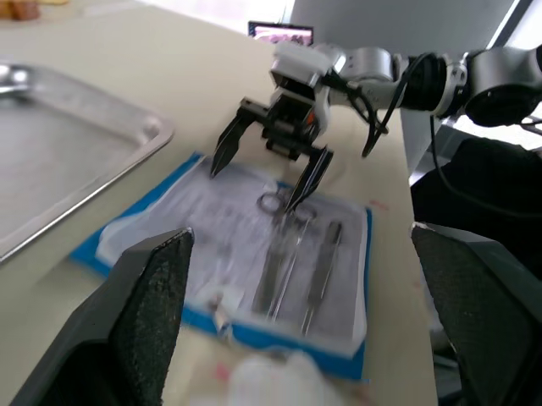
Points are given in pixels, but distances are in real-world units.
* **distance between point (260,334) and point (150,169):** 17.9 cm.
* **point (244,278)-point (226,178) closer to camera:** Point (244,278).
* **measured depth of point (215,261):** 22.6 cm.
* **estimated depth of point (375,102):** 36.5 cm.
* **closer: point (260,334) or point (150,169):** Point (260,334).
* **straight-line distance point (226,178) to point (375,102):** 18.9 cm.
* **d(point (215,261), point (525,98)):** 34.2 cm.
